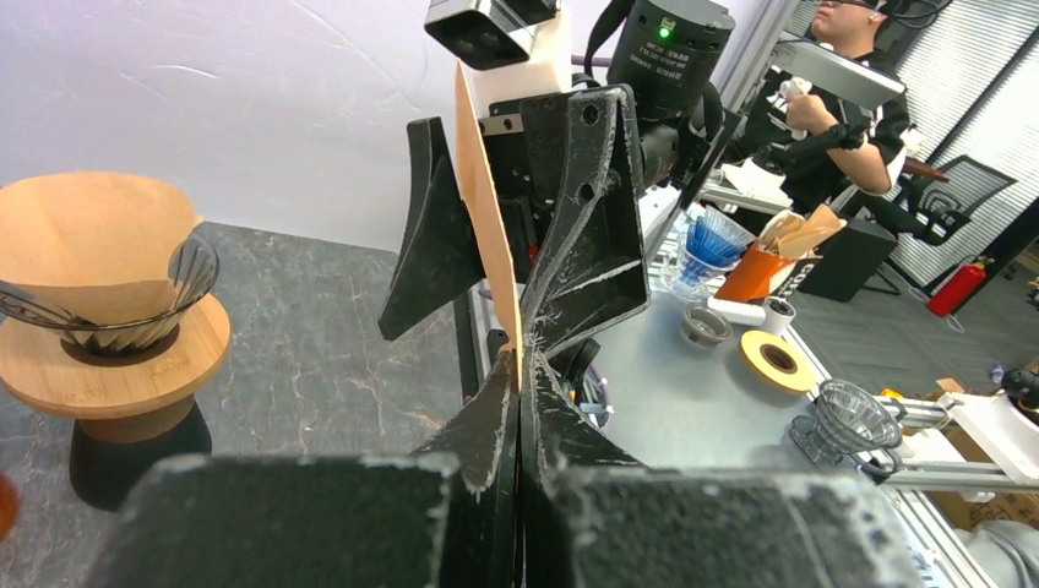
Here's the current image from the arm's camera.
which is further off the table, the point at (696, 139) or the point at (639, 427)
point at (696, 139)
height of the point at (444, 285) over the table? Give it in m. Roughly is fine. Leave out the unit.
0.25
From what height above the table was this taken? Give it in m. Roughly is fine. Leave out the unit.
0.44
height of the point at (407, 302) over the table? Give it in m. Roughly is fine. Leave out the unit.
0.25
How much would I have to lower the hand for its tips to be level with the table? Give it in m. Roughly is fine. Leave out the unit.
0.34
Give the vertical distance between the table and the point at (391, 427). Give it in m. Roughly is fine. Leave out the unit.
0.00
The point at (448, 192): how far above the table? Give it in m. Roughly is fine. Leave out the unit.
0.30
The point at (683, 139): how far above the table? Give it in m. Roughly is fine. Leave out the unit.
0.34
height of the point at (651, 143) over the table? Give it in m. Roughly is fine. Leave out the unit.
0.35
